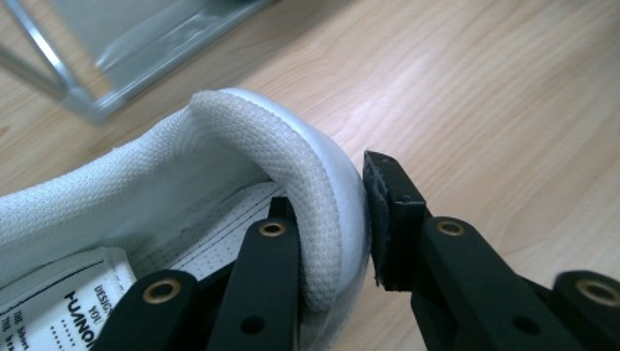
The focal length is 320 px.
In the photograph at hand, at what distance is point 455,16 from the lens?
9.48 inches

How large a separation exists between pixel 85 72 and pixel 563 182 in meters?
0.336

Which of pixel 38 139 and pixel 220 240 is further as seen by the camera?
pixel 38 139

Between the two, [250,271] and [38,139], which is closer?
[250,271]

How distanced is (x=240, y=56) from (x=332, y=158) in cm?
17.8

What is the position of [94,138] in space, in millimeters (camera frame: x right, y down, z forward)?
(-146, -25, 214)

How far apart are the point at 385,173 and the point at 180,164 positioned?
66 mm

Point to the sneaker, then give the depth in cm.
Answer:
[220, 190], 13.1 cm

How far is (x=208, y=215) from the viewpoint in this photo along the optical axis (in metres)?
0.136

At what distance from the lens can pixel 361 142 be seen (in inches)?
8.41

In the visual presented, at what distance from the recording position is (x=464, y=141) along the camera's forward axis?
0.703 ft

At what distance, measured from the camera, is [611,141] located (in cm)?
21.4

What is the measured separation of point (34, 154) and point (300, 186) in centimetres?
22.6

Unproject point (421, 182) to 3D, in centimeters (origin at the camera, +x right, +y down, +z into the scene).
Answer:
(7.3, 0.4, 20.7)

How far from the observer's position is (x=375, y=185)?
0.299 ft

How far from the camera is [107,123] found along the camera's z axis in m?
0.217

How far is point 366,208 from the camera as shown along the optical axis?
0.090 meters

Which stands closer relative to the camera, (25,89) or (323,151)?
(323,151)
